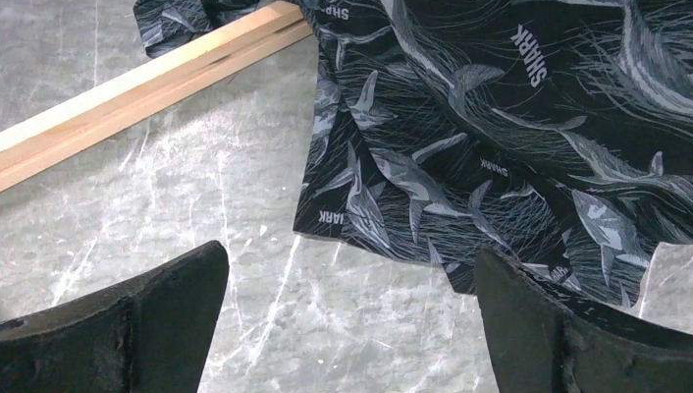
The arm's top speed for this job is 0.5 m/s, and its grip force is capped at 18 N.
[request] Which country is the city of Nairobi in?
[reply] Nairobi is in Kenya.
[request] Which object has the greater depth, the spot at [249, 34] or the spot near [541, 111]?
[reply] the spot at [249, 34]
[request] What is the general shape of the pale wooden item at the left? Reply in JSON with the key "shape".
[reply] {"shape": "long and straight"}
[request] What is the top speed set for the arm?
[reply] The arm's top speed is set to 0.5 m/s.
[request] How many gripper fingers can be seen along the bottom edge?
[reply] Two fingers
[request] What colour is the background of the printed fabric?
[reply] Black
